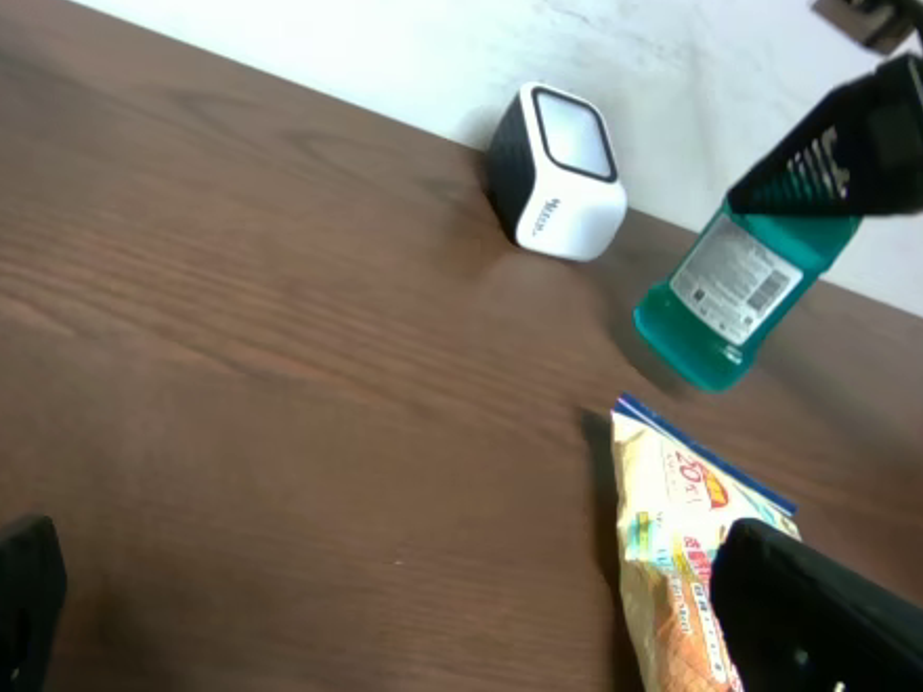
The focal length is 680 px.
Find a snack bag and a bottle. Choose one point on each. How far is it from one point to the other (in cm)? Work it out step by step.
Snack bag: at (684, 493), depth ~ 32.1 cm
Bottle: at (707, 315), depth ~ 40.5 cm
Difference in the image plane ~ 9.9 cm
Depth difference = 40.5 - 32.1 = 8.4 cm
Total distance = sqrt(difference in the image plane**2 + depth difference**2) = sqrt(9.9**2 + 8.4**2) = 13.0 cm
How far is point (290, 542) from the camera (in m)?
0.27
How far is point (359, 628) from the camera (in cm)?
25.1
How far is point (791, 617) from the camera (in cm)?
7.8
